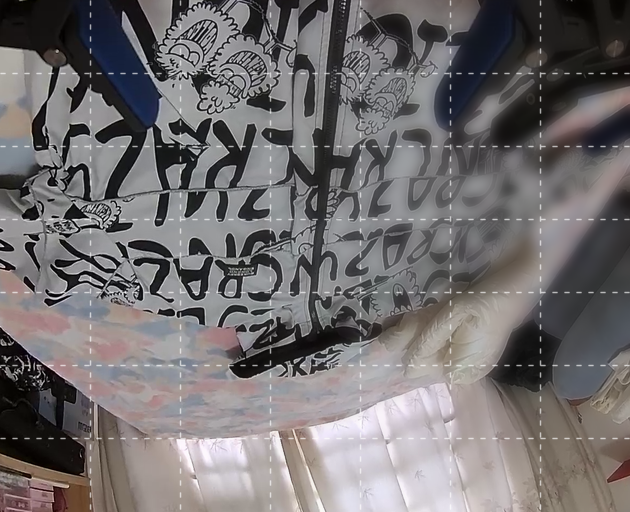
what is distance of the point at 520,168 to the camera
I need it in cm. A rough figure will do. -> It's 40 centimetres away.
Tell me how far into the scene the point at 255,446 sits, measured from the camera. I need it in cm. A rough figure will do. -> Around 119 centimetres.
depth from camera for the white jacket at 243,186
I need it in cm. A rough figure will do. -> It's about 32 centimetres away.
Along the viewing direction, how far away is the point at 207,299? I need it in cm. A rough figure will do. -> About 45 centimetres.
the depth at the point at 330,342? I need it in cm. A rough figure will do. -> Somewhere near 57 centimetres.
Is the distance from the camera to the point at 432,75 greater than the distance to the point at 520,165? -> no
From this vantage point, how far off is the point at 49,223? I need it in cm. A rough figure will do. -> Around 24 centimetres.
